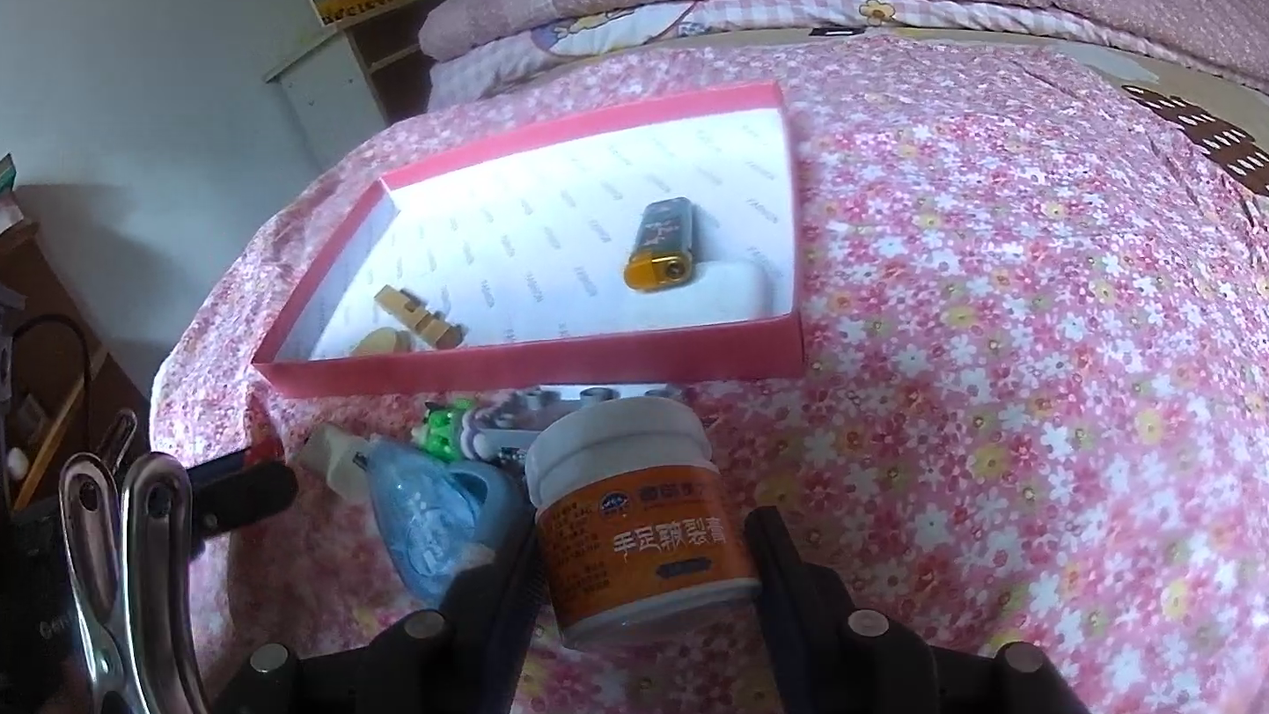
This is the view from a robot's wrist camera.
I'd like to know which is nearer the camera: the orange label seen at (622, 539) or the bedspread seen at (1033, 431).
the orange label
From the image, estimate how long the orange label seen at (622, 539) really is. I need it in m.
0.036 meters
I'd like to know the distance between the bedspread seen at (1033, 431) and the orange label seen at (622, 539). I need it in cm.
13.9 centimeters
